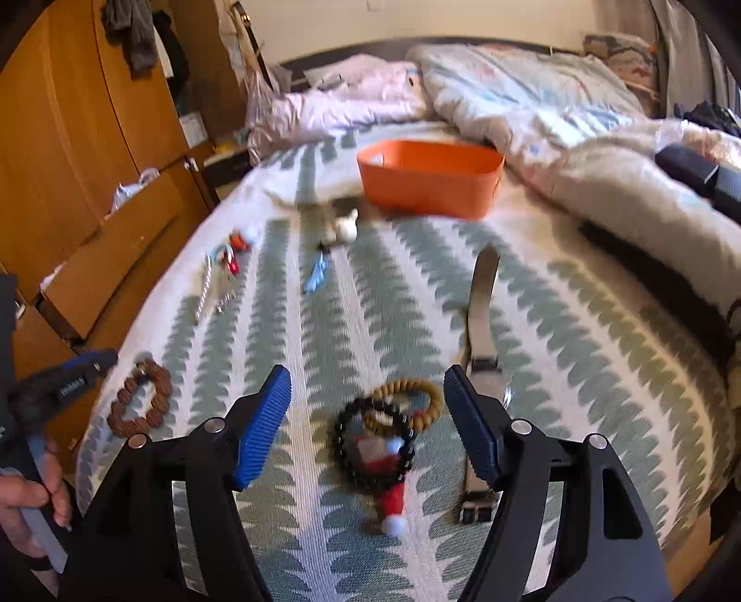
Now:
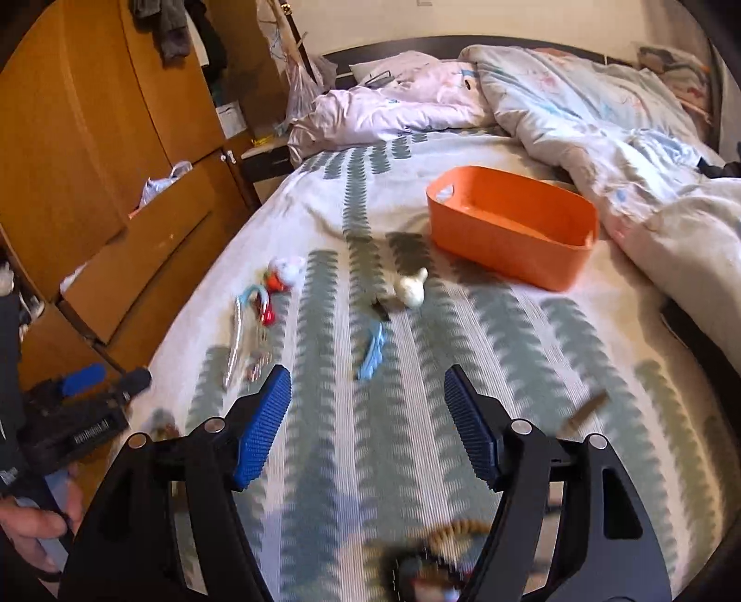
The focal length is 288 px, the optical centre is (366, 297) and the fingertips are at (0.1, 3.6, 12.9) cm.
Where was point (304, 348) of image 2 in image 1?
[262, 284]
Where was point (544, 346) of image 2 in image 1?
[456, 252]
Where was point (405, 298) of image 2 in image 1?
[340, 234]
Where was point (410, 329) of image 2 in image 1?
[345, 256]
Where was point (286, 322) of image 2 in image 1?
[247, 270]
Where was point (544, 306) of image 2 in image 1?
[456, 226]
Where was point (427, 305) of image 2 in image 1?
[361, 240]
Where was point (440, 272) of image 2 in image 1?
[372, 217]
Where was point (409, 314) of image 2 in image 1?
[345, 246]
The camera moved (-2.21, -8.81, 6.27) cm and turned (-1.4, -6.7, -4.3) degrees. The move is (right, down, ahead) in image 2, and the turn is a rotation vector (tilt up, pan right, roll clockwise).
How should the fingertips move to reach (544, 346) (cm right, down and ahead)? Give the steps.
Match in image 1: (456, 252)
Lens distortion: too large to triangulate
Depth: about 21.0 cm
Right of the camera: about 15.3 cm
Down from the camera: about 4.2 cm
Offset = (right, down, depth) - fingertips = (15.3, 4.2, 21.0) - (0.1, 3.6, 12.9) = (15.2, 0.6, 8.1) cm
Would the fingertips close on that exact spot? no
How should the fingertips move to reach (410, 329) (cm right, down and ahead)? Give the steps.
Match in image 1: (345, 256)
Lens distortion: small
With the camera's turn undone = (345, 256) rotated by (1.4, 6.7, 4.3) degrees = (382, 249)
Shift in y = 249 - 329 = -80 px
Pixels from centre = 249 - 297 = -48 px
Depth = (focal length * move down - pixels from centre * move ahead) / shift = (288 * (-8.81) - (-48) * 6.27) / (-80) = (-2537.28 - (-300.96)) / (-80) = -2236.32 / (-80) = 28.0 cm
Right of the camera = (x - centre x) * depth / focal length = (410 - 366) * 28.0 / 288 = 4.3 cm
Down from the camera = (y - centre y) * depth / focal length = (329 - 297) * 28.0 / 288 = 3.1 cm
Offset = (right, down, depth) - fingertips = (4.3, 3.1, 28.0) - (0.1, 3.6, 12.9) = (4.2, -0.5, 15.1) cm
Would the fingertips close on that exact spot? no
